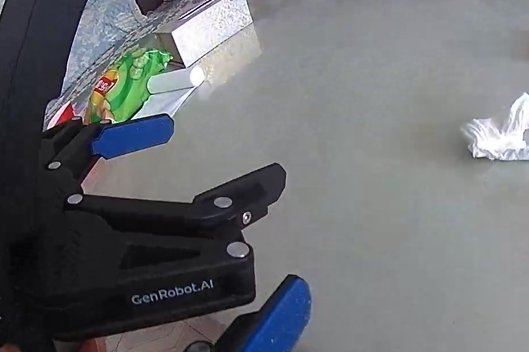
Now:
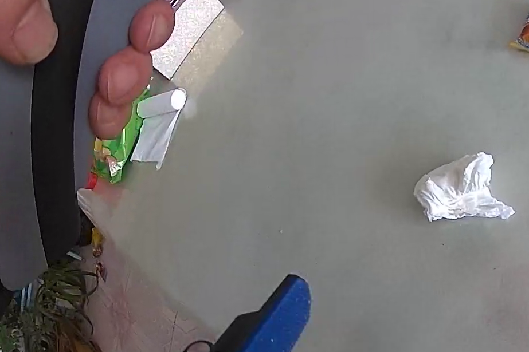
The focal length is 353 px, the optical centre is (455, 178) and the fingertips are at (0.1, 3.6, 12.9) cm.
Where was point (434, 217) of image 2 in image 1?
[479, 151]
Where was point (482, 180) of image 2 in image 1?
[525, 122]
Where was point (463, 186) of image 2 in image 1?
[508, 125]
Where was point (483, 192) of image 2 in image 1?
[522, 137]
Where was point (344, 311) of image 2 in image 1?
[384, 242]
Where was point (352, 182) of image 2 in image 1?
[386, 135]
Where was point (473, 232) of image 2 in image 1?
[514, 174]
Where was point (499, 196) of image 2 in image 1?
out of view
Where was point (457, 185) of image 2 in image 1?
[501, 125]
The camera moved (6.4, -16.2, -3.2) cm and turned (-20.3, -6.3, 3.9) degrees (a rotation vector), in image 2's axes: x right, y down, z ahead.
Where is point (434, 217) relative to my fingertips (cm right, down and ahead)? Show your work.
Same point in image 1: (479, 151)
Lens distortion: small
Corrected for the turn = (479, 151) rotated by (20.3, 6.3, -3.9) degrees = (516, 11)
Shift in y = 11 - 217 = -206 px
Pixels from centre = 11 - 178 = -167 px
Depth = (focal length * move down - pixels from centre * move ahead) / shift = (353 * (-16.2) - (-167) * (-3.2)) / (-206) = (-5718.6 - 534.4) / (-206) = -6253 / (-206) = 30.4 cm
Right of the camera = (x - centre x) * depth / focal length = (434 - 455) * 30.4 / 353 = -1.8 cm
Down from the camera = (y - centre y) * depth / focal length = (217 - 178) * 30.4 / 353 = 3.4 cm
Offset = (right, down, depth) - fingertips = (-1.8, 3.4, 30.4) - (0.1, 3.6, 12.9) = (-1.9, -0.2, 17.5) cm
Is that point where the fingertips would close? no
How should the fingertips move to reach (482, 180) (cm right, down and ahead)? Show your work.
Same point in image 1: (525, 122)
Lens distortion: small
Corrected for the turn = (525, 122) rotated by (20.3, 6.3, -3.9) degrees = (570, -32)
Shift in y = -32 - 180 = -212 px
Pixels from centre = -32 - 178 = -210 px
Depth = (focal length * move down - pixels from centre * move ahead) / shift = (353 * (-16.2) - (-210) * (-3.2)) / (-212) = (-5718.6 - 672) / (-212) = -6390.6 / (-212) = 30.1 cm
Right of the camera = (x - centre x) * depth / focal length = (482 - 455) * 30.1 / 353 = 2.3 cm
Down from the camera = (y - centre y) * depth / focal length = (180 - 178) * 30.1 / 353 = 0.2 cm
Offset = (right, down, depth) - fingertips = (2.3, 0.2, 30.1) - (0.1, 3.6, 12.9) = (2.2, -3.4, 17.2) cm
Is that point where the fingertips would close? no
